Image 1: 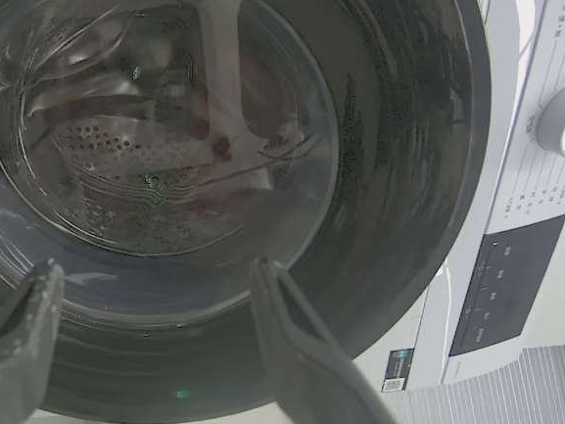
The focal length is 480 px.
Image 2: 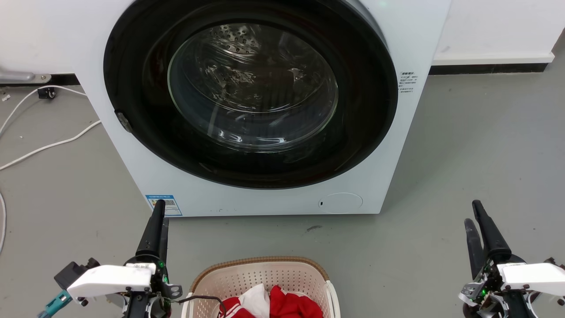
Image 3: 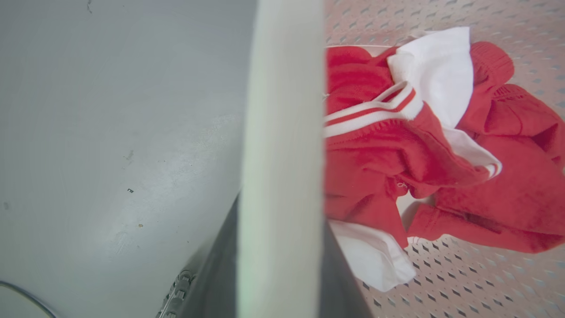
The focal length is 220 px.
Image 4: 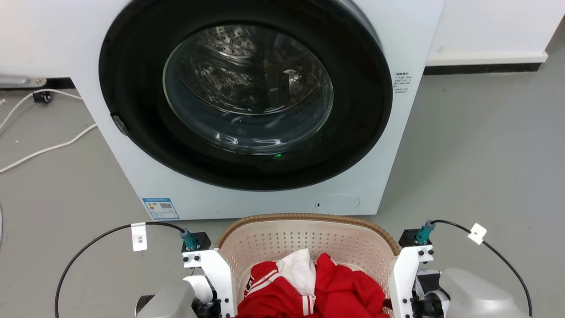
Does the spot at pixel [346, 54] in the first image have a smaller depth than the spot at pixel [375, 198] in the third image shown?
No
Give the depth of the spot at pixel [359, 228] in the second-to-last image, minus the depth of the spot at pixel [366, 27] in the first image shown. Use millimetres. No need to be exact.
-160 mm
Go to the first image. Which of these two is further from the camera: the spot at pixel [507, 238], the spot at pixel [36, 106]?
The spot at pixel [507, 238]
